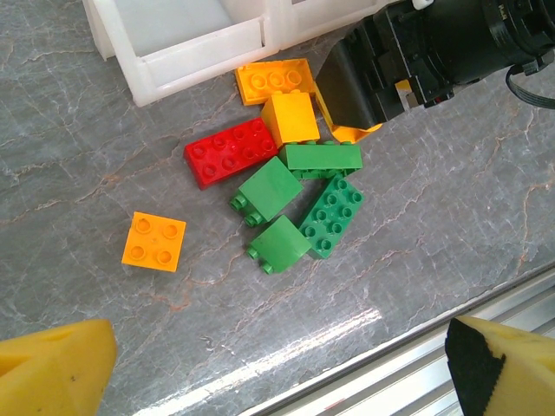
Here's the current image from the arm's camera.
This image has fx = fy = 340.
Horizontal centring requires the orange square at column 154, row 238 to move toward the right.
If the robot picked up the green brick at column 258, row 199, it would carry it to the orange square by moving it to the left in the frame.
